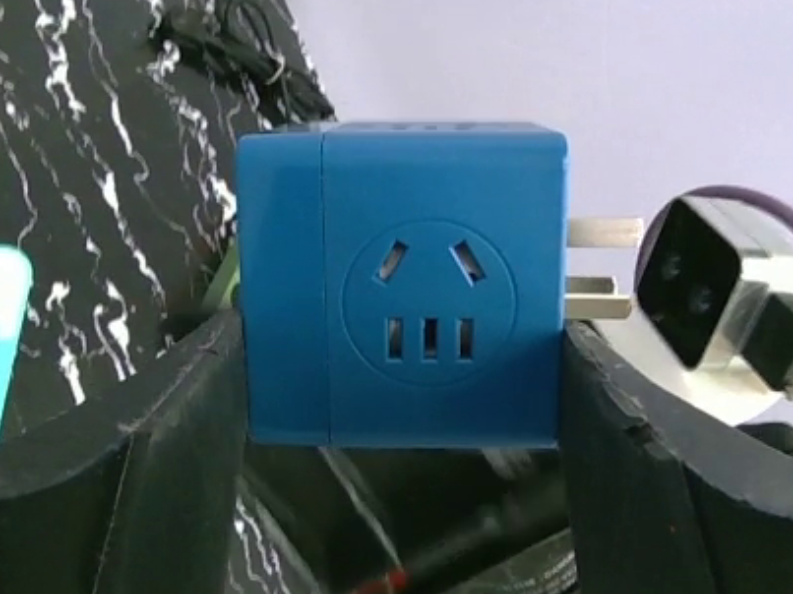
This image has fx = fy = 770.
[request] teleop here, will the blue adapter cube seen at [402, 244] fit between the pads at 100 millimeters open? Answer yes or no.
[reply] Yes.
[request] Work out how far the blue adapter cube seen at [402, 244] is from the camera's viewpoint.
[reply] 131 millimeters.
